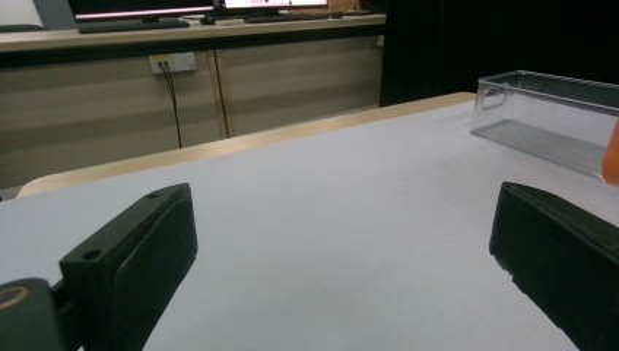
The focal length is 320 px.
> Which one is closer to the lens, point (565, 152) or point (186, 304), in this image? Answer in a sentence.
Point (186, 304) is closer.
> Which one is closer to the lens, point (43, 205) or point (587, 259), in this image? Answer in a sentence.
Point (587, 259) is closer.
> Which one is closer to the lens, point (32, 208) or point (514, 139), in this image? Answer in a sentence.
Point (32, 208) is closer.
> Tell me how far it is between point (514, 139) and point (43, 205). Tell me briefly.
roughly 52.8 centimetres
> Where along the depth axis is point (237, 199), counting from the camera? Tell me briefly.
About 31.4 centimetres from the camera.
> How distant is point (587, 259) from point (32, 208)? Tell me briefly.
41.0 centimetres or so.
